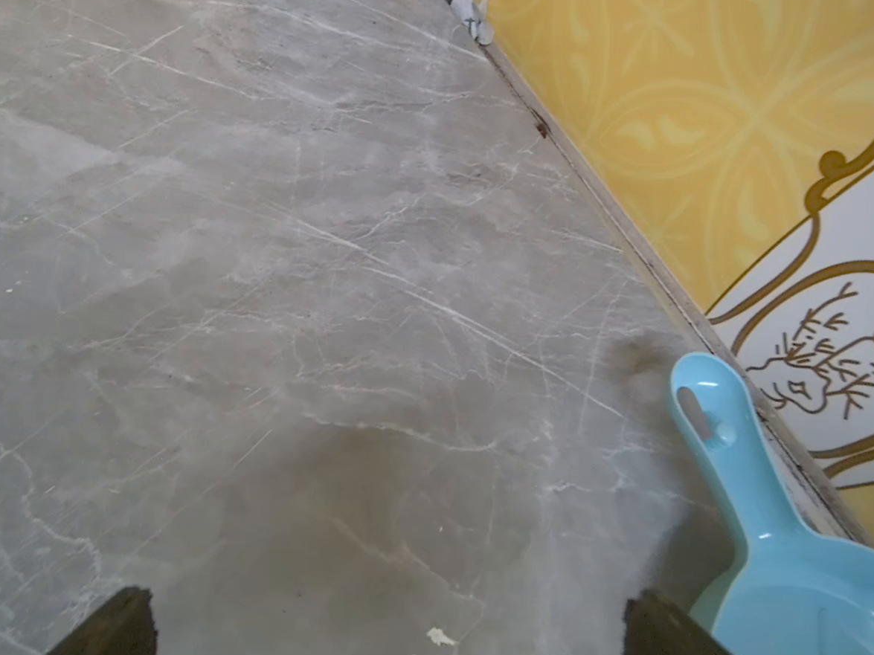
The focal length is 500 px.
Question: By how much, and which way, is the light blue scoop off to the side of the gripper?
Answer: Approximately 18 centimetres to the right.

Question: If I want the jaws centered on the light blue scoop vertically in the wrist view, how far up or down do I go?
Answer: It's 10 centimetres down.

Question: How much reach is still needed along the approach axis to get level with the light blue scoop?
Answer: Approximately 7 centimetres.

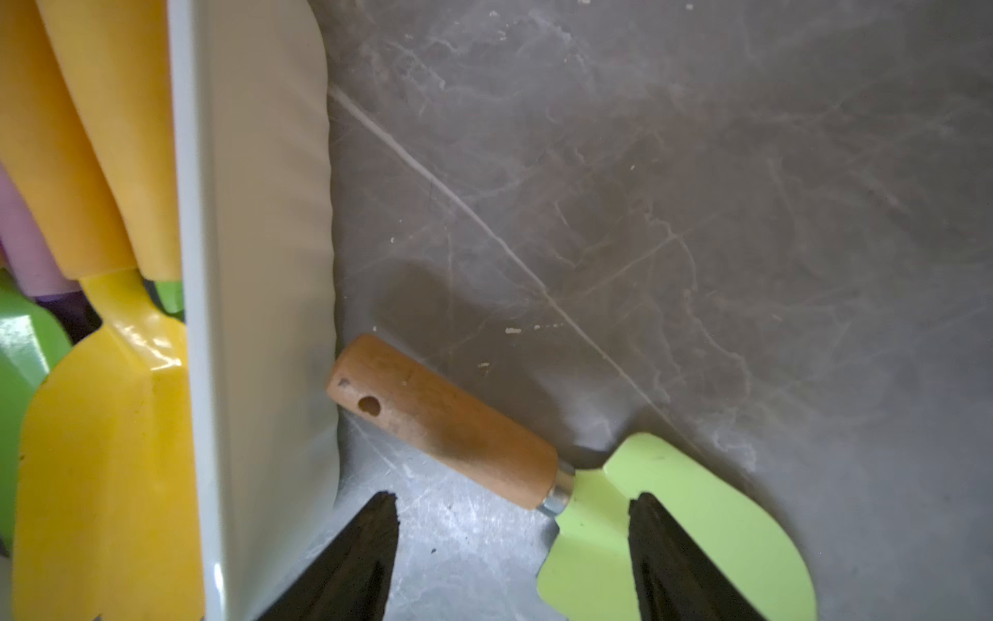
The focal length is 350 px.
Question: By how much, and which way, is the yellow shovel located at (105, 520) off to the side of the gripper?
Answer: Approximately 13 centimetres to the left.

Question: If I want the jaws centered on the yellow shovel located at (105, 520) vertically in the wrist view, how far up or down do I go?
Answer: It's 2 centimetres down.

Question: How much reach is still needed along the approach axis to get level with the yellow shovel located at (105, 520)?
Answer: Approximately 1 centimetre.

